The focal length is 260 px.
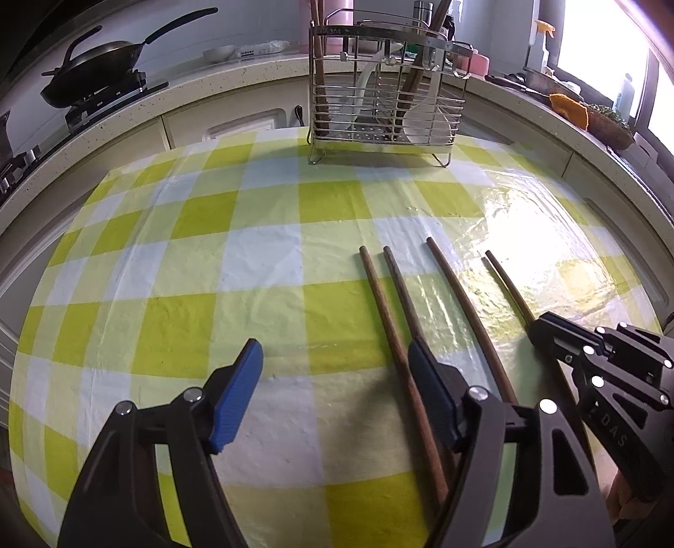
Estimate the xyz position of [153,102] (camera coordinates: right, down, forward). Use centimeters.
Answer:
(-28.2, -27.1, 25.6)

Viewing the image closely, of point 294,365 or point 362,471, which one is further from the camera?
point 294,365

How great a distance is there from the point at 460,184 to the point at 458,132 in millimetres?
409

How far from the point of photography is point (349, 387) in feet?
0.402

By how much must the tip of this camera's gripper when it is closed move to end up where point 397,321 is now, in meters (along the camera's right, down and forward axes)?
(0.036, -0.009, 0.015)

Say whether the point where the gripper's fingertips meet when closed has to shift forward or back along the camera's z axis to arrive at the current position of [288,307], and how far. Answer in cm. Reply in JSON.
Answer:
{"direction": "forward", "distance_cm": 2.0}

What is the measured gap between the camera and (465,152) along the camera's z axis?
0.991 feet

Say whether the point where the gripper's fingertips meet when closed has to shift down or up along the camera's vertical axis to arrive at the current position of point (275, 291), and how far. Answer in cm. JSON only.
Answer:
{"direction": "up", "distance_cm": 2.6}

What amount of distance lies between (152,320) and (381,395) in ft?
0.490

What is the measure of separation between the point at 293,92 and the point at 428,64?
34.9 centimetres

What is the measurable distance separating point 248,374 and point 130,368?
0.317ft

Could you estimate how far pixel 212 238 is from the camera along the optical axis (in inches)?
7.26

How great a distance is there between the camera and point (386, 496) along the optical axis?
0.287 feet

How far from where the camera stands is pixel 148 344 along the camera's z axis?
129mm

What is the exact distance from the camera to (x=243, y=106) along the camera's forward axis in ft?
1.250

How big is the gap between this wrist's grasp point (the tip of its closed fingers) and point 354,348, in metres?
0.012

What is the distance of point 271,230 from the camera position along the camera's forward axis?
0.189 metres

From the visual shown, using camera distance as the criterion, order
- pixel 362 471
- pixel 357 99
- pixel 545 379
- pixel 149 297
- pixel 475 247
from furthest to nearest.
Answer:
pixel 357 99
pixel 475 247
pixel 149 297
pixel 545 379
pixel 362 471

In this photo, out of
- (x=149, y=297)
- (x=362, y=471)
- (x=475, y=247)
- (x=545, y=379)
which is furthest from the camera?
(x=475, y=247)

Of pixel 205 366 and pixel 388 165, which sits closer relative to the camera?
pixel 205 366

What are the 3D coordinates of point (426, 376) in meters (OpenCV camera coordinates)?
(0.036, 0.039, 0.092)

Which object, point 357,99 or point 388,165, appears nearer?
point 357,99

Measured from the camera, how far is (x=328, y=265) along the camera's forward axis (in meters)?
0.170

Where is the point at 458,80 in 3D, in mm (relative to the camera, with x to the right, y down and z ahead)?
(273, -438, 403)

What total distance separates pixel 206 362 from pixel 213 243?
0.094 meters

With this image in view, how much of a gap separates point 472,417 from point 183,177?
325 millimetres

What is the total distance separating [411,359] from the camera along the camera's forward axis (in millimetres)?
113
